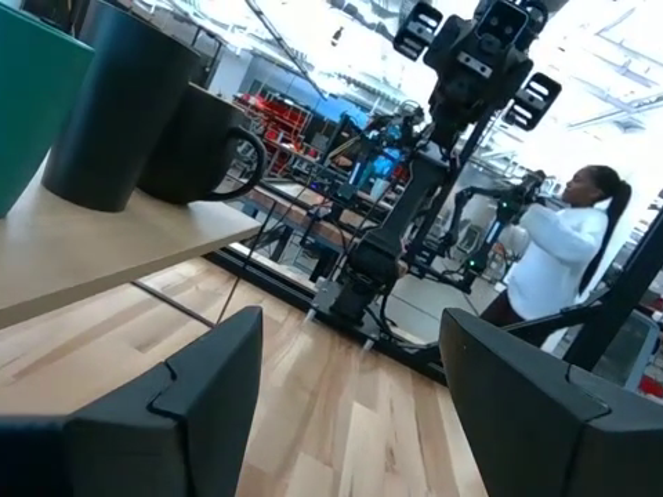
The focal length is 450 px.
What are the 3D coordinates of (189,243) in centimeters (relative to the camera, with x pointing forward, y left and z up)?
(35.4, 11.3, 0.4)

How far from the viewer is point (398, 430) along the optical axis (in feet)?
1.764

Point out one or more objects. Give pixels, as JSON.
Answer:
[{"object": "person", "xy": [558, 256]}]

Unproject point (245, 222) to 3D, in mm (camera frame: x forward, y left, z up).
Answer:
(499, 97, 29)

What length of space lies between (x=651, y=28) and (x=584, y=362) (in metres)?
3.769

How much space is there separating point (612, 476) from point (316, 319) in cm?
70.7

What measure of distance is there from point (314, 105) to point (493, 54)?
461.6cm

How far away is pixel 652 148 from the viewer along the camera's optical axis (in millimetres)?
3927

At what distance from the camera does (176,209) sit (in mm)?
418

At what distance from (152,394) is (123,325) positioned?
455 millimetres

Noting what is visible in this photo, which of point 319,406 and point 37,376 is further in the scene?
point 319,406

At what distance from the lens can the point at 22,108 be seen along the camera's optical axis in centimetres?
20.3

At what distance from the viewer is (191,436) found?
0.059 m

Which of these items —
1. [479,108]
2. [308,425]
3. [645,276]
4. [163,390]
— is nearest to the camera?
[163,390]

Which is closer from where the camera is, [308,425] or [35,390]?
[35,390]

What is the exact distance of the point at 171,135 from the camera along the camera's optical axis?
0.398 m

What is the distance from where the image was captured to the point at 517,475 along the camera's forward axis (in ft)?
0.245

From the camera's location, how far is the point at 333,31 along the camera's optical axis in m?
4.771
